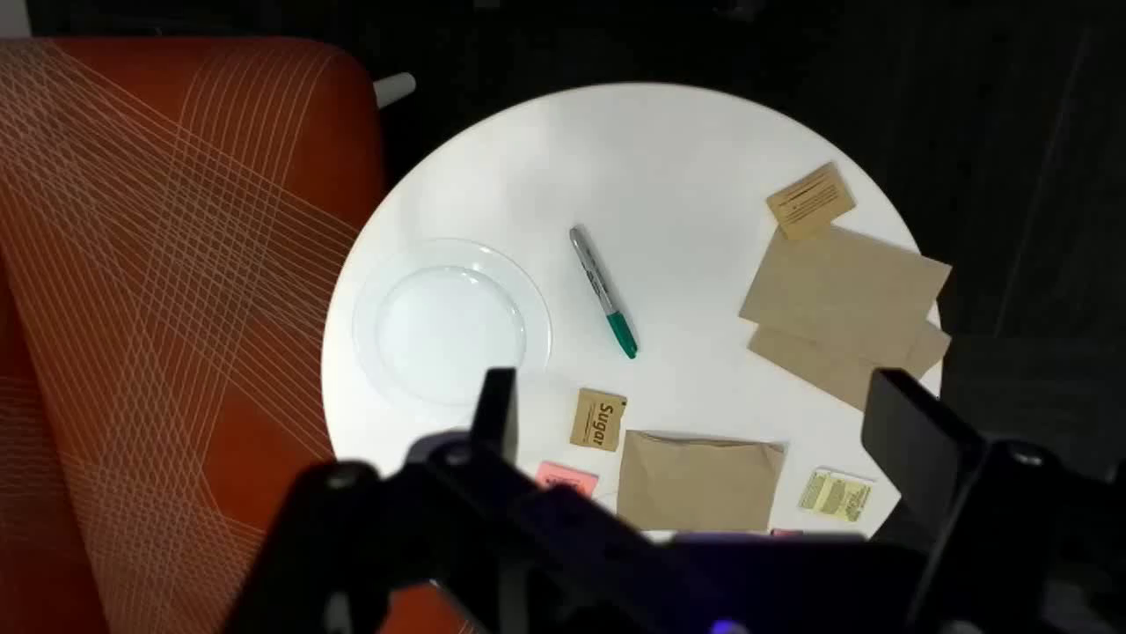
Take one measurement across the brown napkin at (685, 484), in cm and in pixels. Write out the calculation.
Physical span ≈ 16.0 cm
Edges: (619, 478), (773, 493)
Span in the image = √((773 − 619)² + (493 − 478)²) = 155 px
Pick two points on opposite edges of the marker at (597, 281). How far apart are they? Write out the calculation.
Physical span ≈ 13.6 cm
Edges: (572, 227), (634, 358)
Span in the image = √((634 − 572)² + (358 − 227)²) = 145 px
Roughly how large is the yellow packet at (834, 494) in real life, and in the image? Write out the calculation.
Physical span ≈ 6.5 cm
Edges: (806, 486), (864, 504)
Span in the image = √((864 − 806)² + (504 − 486)²) = 61 px
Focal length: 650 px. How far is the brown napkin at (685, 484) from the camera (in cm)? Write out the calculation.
Depth = focal length × physical span ÷ span in the image = 650 × 16.0 ÷ 155 = 67.1 cm
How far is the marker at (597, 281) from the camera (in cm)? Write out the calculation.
Depth = focal length × physical span ÷ span in the image = 650 × 13.6 ÷ 145 = 61.0 cm
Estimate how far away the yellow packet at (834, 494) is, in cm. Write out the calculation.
Depth = focal length × physical span ÷ span in the image = 650 × 6.5 ÷ 61 = 69.3 cm
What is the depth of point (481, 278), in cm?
59.3
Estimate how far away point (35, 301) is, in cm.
89.1
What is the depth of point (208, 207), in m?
0.846
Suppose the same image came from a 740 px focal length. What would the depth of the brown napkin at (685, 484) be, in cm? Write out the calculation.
Depth = focal length × physical span ÷ span in the image = 740 × 16.0 ÷ 155 = 76.4 cm
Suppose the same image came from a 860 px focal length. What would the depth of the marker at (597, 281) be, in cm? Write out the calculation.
Depth = focal length × physical span ÷ span in the image = 860 × 13.6 ÷ 145 = 80.7 cm
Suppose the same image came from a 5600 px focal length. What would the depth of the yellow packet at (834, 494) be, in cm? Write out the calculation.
Depth = focal length × physical span ÷ span in the image = 5600 × 6.5 ÷ 61 = 596.7 cm
